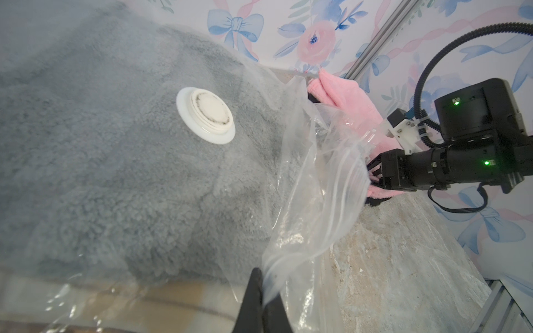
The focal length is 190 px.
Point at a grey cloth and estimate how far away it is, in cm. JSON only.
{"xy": [126, 199], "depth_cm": 10.6}
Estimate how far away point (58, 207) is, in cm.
9.4
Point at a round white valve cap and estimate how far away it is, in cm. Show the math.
Pixel: (206, 115)
Edge pixels: (181, 89), (231, 140)
Apparent size = √((231 - 181)² + (140 - 89)²) = 71 px
True size ≈ 5.9 cm
Distance = focal length · true size / apparent size = 190 · 5.9 / 71 = 15.8 cm
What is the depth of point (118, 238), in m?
0.10
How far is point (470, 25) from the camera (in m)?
0.48
